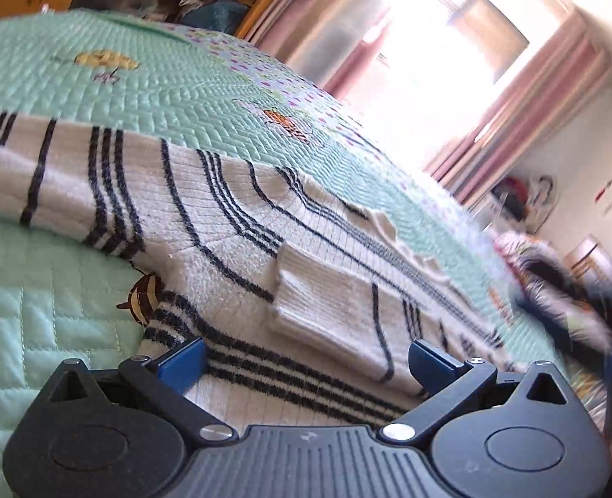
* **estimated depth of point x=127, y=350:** 4 inches
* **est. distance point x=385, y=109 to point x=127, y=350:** 93 inches
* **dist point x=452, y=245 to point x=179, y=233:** 25 inches
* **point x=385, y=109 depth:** 82 inches
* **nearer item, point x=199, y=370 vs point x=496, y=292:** Point x=199, y=370
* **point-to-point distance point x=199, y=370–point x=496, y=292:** 29 inches
